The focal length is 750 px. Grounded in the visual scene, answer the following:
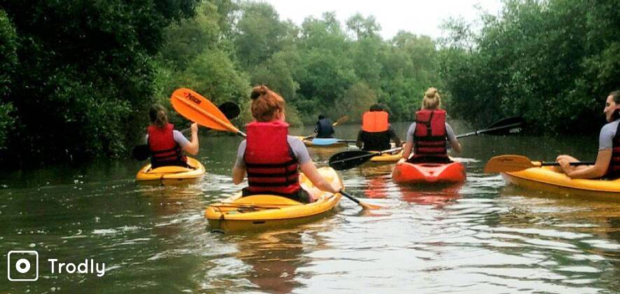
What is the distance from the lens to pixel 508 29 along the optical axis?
96.3 ft

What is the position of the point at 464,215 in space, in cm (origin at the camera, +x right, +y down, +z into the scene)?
(150, 66, 725)

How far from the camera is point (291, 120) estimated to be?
58031mm

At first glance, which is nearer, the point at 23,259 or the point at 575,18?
the point at 23,259

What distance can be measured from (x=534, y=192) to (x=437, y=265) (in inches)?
168

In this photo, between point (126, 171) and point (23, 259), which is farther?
point (126, 171)

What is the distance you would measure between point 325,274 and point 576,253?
1843 millimetres

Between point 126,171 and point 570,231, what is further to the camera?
point 126,171

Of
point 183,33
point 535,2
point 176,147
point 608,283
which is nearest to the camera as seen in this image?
point 608,283

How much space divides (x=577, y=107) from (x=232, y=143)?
1254 cm

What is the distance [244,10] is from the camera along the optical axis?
68.6 m

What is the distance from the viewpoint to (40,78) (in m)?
15.5

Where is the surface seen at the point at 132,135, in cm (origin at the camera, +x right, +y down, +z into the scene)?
(-527, -34, 2208)

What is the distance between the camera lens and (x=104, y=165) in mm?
16391

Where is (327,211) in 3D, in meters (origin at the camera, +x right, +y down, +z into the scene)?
(0.17, 0.63, 7.21)

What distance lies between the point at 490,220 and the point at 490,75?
2532cm

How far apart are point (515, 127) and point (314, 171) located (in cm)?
533

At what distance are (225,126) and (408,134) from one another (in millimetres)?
2390

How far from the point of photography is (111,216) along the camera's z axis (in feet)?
25.2

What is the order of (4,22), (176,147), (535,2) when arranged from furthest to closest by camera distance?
(535,2) → (4,22) → (176,147)

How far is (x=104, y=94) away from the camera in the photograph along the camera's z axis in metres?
17.7

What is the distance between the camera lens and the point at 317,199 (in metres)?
7.37

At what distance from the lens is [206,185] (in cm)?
1072
